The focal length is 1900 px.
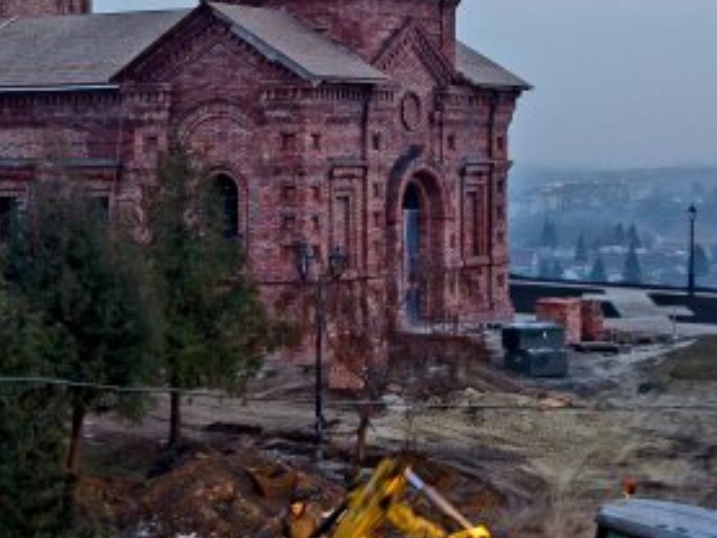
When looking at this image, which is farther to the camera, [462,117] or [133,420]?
[462,117]

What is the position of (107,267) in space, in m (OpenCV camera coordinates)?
(-3.21, -0.02, 24.19)

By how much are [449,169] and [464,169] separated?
841 millimetres

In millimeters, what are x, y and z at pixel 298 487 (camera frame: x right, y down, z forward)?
(-792, 2876, 25137)

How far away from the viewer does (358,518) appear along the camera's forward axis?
17900mm

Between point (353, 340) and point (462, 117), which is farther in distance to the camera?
point (462, 117)

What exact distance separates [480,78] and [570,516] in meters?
15.5

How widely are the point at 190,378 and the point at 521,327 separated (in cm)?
1115

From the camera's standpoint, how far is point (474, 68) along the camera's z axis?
130 ft

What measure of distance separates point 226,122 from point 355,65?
256cm

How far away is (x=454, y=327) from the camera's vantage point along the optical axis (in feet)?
119

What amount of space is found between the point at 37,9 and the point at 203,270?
17257 millimetres

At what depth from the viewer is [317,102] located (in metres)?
32.7

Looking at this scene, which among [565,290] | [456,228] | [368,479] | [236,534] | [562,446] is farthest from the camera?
[565,290]

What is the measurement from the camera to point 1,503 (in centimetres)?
1527

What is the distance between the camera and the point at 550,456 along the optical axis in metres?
28.2

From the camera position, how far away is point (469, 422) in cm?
3018

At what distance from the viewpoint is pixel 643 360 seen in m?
37.5

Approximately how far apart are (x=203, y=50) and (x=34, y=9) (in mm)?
9396

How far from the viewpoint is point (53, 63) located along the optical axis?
36076 millimetres

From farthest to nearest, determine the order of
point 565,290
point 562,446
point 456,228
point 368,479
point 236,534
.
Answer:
point 565,290 → point 456,228 → point 562,446 → point 236,534 → point 368,479

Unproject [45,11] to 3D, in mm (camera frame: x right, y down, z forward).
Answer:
(-6968, -5727, 41921)

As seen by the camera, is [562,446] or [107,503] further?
[562,446]
